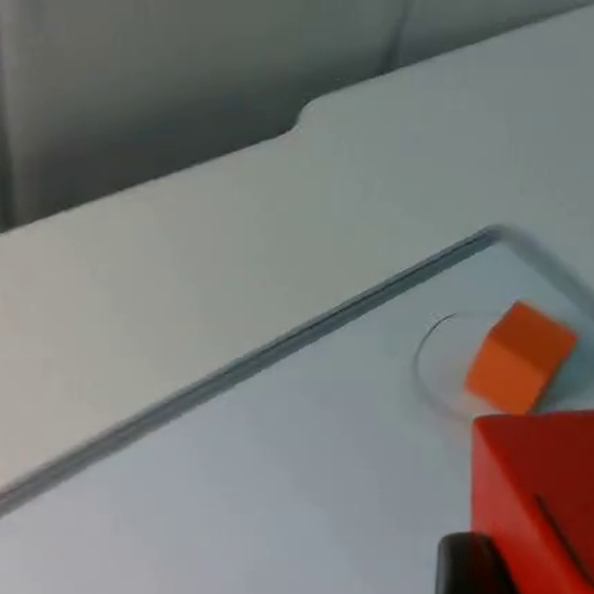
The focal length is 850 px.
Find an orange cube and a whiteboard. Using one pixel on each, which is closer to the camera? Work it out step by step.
Orange cube: at (524, 350), depth ≈ 58.1 cm
Whiteboard: at (263, 534), depth ≈ 51.1 cm
Comparison: 51.1 < 58.1
Closer: whiteboard
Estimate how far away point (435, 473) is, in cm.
56.0
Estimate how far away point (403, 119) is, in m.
0.81
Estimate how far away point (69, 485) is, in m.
0.51
